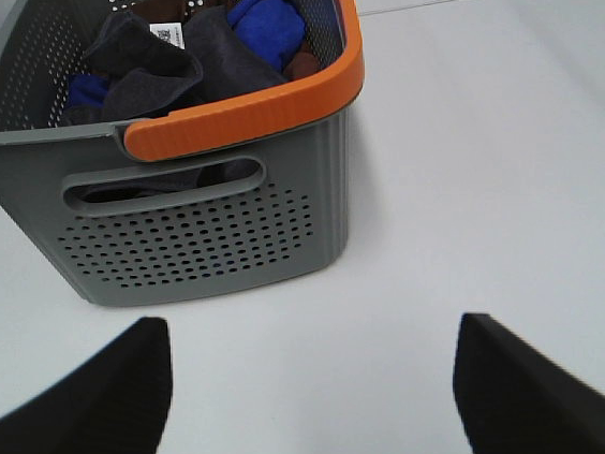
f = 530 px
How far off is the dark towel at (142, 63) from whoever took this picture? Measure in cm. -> About 43.9 cm from the camera.
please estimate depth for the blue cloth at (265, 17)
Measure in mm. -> Depth: 531 mm.
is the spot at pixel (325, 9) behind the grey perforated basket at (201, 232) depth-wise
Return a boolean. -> true
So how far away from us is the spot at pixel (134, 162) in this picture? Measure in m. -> 0.303 m.
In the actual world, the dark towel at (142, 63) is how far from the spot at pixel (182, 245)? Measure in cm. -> Just about 17.0 cm.
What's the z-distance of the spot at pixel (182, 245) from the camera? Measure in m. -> Approximately 0.369 m.
